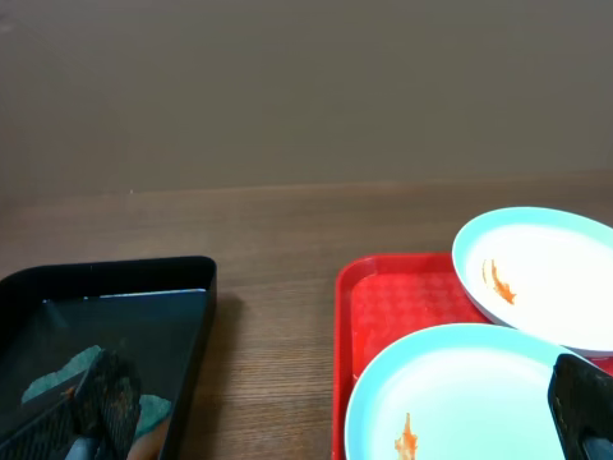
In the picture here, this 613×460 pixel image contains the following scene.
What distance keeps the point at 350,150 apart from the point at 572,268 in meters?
0.330

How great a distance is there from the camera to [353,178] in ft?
2.025

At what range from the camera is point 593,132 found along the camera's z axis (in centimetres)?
57.6

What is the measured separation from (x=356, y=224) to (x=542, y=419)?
0.964 ft

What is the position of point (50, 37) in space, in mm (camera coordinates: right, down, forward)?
(-307, -232, 526)

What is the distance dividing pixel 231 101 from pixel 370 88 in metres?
0.186

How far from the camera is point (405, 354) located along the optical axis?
29.3cm

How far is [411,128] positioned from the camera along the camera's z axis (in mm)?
577

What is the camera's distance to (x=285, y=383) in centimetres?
30.3

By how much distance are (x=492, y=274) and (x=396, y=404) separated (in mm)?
169

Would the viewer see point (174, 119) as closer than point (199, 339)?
No

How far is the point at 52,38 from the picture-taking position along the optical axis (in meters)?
0.527

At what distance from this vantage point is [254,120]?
1.887 ft

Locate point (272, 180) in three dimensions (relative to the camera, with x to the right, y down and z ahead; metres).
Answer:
(-0.048, -0.072, 0.619)

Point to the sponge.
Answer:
[81, 363]

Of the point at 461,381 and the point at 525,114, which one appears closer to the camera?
the point at 461,381

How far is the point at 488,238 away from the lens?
0.401 metres

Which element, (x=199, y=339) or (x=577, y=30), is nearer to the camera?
(x=199, y=339)
